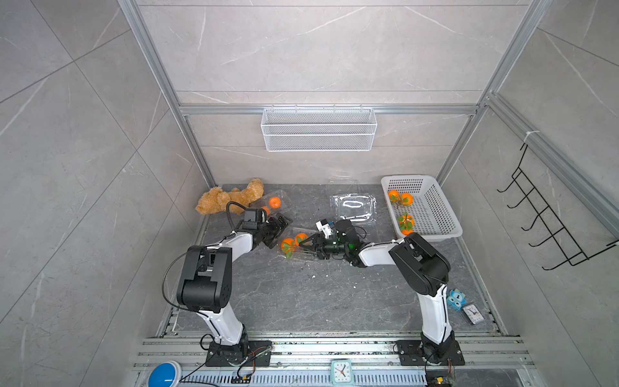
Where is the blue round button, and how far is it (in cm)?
(164, 374), 69.8 cm
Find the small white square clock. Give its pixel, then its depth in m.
(472, 312), 0.813 m
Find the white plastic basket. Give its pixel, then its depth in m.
(429, 207), 1.119 m
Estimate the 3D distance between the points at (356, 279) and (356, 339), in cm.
20.4
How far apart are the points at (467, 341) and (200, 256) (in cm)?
87.6
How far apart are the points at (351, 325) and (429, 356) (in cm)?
24.4
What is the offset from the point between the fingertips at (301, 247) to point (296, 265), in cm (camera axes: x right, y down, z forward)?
-2.3, 8.2, 4.2
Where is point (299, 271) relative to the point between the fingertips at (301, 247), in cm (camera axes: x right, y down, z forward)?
-0.7, 10.2, 2.5
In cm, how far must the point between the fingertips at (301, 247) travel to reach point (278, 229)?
11.7
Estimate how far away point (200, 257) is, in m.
0.507
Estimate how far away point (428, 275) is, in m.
0.535
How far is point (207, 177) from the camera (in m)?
1.187
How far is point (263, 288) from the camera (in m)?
0.892
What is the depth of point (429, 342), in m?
0.655
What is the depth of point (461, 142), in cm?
104.4
